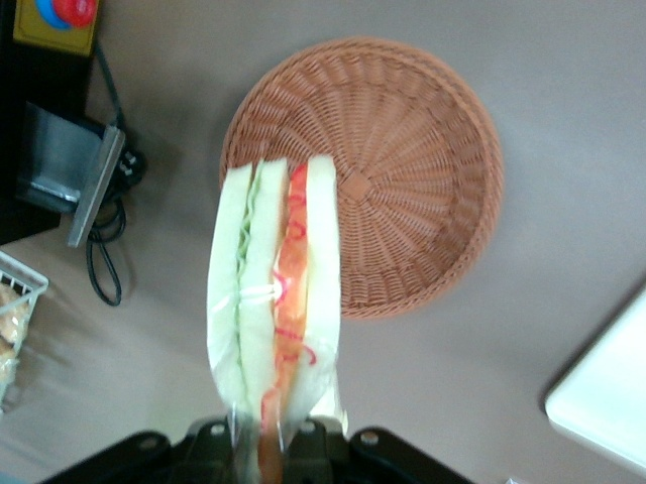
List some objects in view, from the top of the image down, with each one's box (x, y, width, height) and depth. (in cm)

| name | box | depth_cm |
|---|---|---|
| brown wicker basket | [220, 37, 283, 282] | 42.5 |
| white plastic basket | [0, 251, 48, 162] | 54.7 |
| wrapped bread | [0, 283, 29, 62] | 54.1 |

